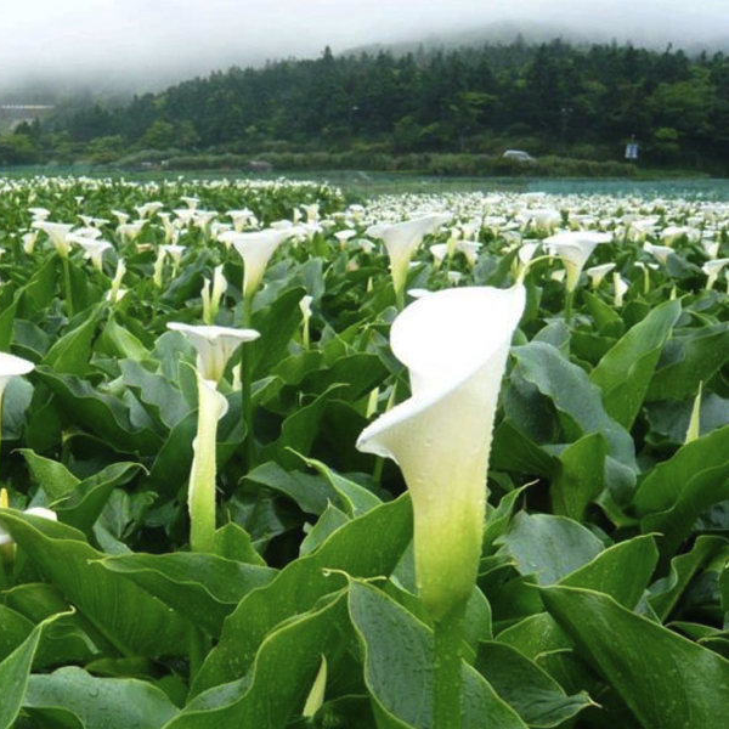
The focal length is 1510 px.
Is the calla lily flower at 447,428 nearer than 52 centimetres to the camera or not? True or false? false
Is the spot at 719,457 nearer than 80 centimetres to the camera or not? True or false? false
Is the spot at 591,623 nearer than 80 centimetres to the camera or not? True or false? false
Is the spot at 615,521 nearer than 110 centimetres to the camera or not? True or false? false
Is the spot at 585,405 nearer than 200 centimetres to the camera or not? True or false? true
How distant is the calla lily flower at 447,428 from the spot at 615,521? 27.9 inches
